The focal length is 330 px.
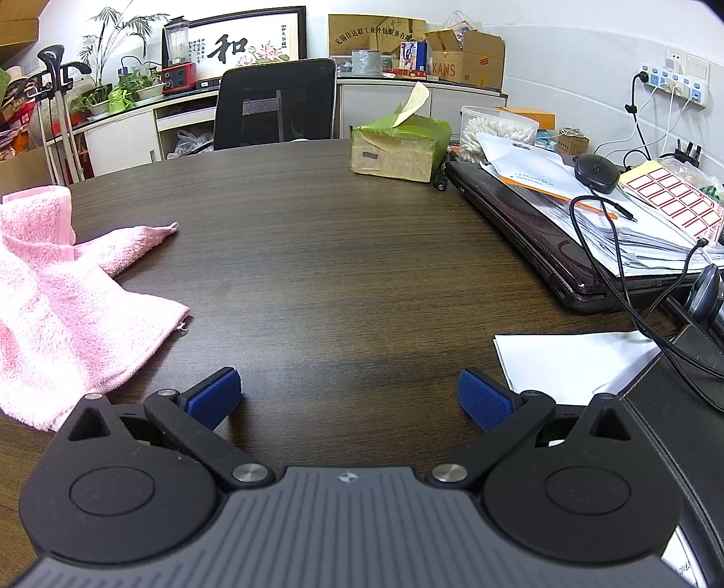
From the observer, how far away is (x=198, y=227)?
0.928ft

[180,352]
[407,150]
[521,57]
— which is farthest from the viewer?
[521,57]

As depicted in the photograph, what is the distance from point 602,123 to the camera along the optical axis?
82.5 centimetres

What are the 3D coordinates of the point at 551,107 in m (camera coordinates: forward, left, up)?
(1.075, -0.841, 0.802)

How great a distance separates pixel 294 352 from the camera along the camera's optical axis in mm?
173

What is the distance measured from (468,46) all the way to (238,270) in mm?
1706

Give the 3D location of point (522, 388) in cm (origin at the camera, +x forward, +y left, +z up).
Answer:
(15.1, -8.6, -4.6)

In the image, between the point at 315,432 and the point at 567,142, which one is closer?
the point at 315,432

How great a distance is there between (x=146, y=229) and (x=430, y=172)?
0.968 ft

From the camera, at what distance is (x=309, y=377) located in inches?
6.34

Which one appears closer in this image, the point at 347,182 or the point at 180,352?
the point at 180,352

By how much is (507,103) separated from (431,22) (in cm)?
77.5

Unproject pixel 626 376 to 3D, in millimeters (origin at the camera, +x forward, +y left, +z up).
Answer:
(149, -165, -48)

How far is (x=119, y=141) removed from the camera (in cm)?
120.2

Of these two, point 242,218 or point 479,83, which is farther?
point 479,83

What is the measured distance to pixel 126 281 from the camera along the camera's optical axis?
22.0 cm

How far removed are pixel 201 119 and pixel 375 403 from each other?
1588mm

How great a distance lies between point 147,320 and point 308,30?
6.774 ft

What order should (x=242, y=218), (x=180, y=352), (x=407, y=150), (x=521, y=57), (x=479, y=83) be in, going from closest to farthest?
(x=180, y=352) → (x=242, y=218) → (x=407, y=150) → (x=521, y=57) → (x=479, y=83)

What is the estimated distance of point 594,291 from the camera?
173mm

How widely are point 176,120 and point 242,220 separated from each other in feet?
4.617

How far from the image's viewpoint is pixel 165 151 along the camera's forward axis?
1.331 meters

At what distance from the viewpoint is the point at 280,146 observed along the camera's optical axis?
49.1 cm
